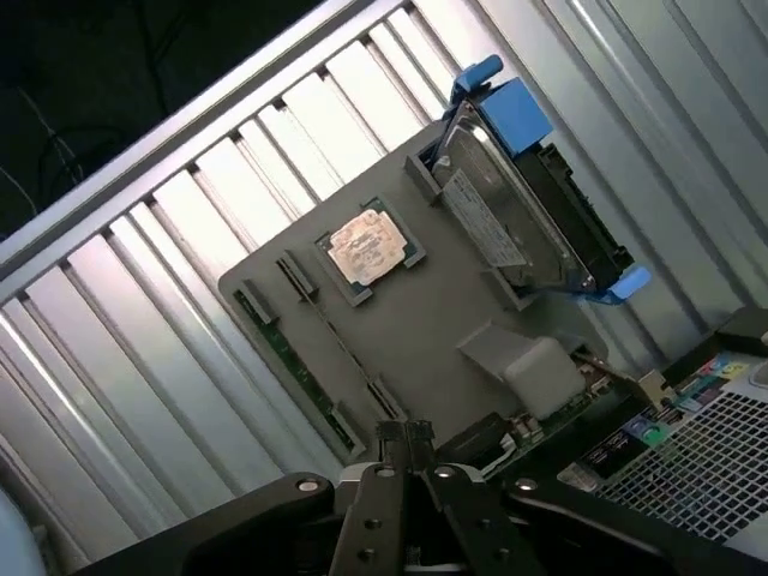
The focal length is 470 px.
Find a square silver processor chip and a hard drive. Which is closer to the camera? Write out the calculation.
Square silver processor chip: pixel (369, 245), depth ≈ 33.0 cm
Hard drive: pixel (545, 239), depth ≈ 20.5 cm
Comparison: 20.5 < 33.0
Closer to the camera: hard drive
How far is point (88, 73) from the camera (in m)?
1.16
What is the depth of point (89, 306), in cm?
35.1
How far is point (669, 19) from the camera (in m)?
0.35
